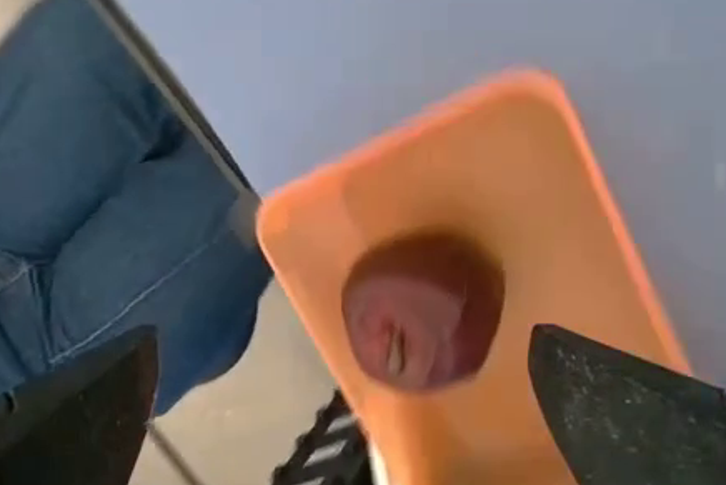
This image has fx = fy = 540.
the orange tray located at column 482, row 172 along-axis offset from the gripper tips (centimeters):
13.8
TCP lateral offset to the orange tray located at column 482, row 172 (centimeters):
7.3 right
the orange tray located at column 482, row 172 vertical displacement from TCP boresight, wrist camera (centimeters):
0.6 up
